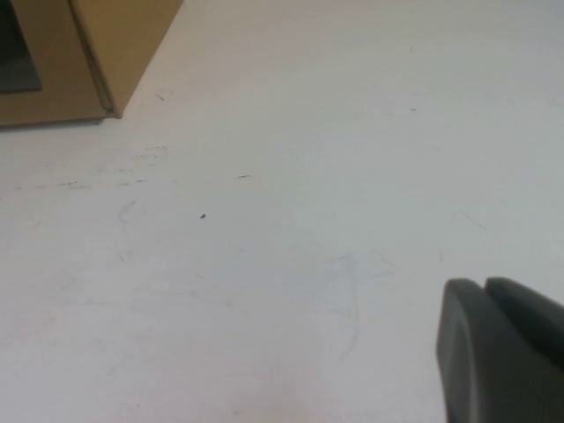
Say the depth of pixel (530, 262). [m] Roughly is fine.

approx. 0.30 meters

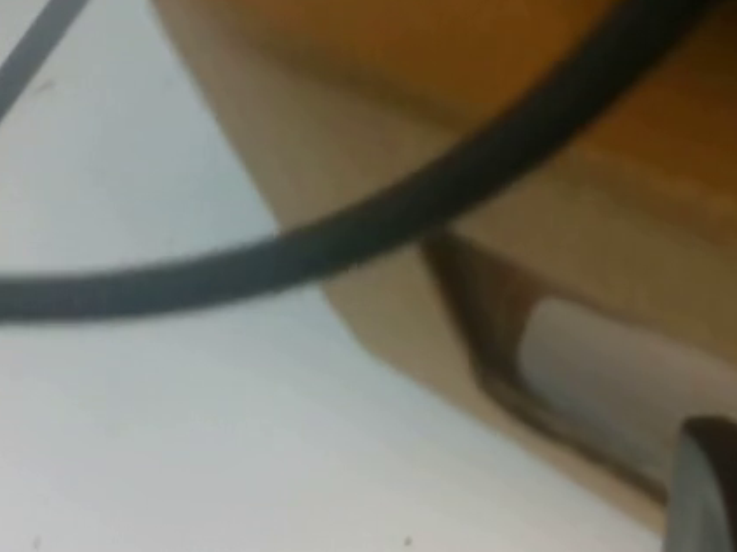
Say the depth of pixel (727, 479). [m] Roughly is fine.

approx. 0.09 meters

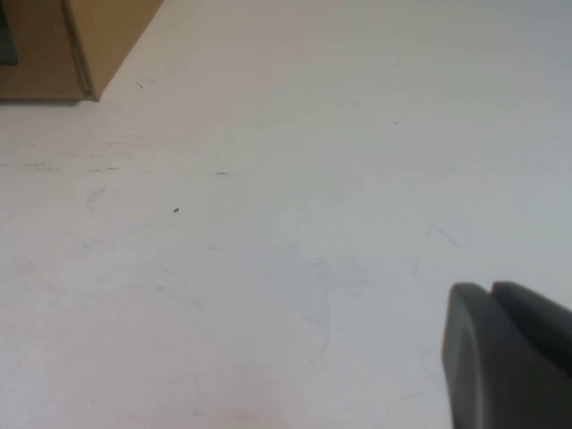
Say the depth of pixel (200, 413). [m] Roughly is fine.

approx. 0.25 meters

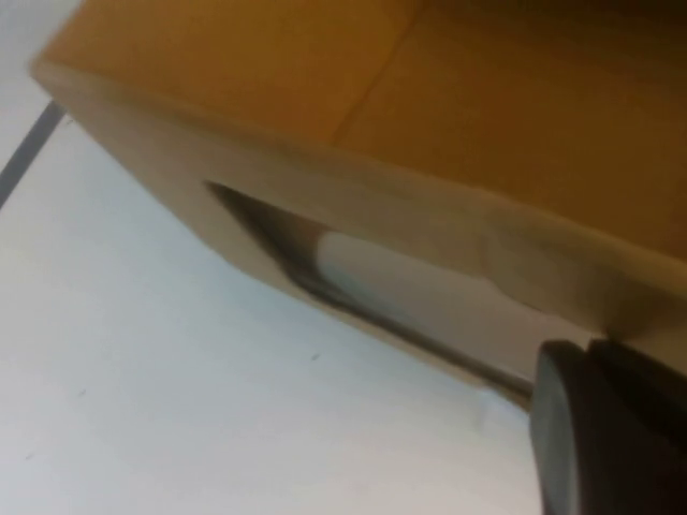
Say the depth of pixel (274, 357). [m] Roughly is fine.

approx. 0.43 meters

